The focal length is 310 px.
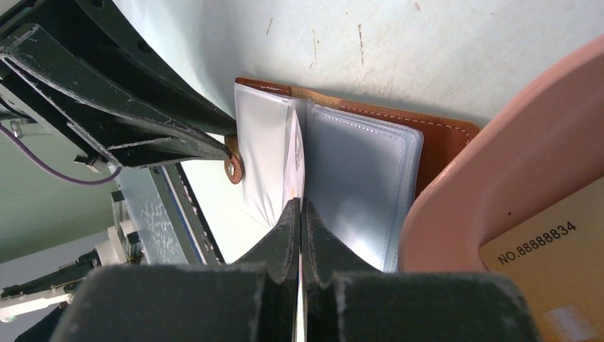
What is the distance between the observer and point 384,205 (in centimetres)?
13.0

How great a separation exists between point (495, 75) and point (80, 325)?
0.113m

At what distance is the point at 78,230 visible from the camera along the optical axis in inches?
69.12

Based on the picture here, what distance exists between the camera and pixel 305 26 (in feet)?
0.493

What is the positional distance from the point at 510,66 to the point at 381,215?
0.235 ft

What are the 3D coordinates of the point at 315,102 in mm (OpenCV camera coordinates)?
(5, -33, 151)

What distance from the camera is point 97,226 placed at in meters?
1.826

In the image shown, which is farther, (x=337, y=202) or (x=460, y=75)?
(x=337, y=202)

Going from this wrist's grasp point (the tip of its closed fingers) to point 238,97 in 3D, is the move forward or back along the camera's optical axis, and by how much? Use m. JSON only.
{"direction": "forward", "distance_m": 0.048}

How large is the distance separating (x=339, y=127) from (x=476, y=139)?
0.262ft

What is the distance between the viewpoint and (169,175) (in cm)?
40.8

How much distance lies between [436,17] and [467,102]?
31mm

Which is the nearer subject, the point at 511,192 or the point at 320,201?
the point at 511,192

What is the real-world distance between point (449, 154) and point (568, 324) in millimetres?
58

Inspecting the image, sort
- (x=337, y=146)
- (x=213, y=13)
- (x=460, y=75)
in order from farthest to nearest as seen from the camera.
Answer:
(x=213, y=13), (x=337, y=146), (x=460, y=75)

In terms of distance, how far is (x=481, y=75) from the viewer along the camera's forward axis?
0.097 m

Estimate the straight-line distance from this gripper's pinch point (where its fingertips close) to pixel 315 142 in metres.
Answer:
0.033

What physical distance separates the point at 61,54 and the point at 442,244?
0.199 metres

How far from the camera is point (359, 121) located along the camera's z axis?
0.130m

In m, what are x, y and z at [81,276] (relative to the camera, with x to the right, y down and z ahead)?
(-0.677, 0.318, 0.922)

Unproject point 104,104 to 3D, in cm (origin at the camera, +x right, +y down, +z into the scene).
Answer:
(-11.3, -3.8, 17.2)

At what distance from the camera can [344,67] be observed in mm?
139

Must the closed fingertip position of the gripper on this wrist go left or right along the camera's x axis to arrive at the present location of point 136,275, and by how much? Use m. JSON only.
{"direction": "left", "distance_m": 0.016}

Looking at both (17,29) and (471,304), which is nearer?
(471,304)

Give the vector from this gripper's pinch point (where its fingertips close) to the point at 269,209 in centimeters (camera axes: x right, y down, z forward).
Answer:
(-2.2, 0.9, 5.5)

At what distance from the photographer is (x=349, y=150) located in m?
0.138

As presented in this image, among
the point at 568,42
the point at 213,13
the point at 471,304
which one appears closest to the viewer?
the point at 471,304
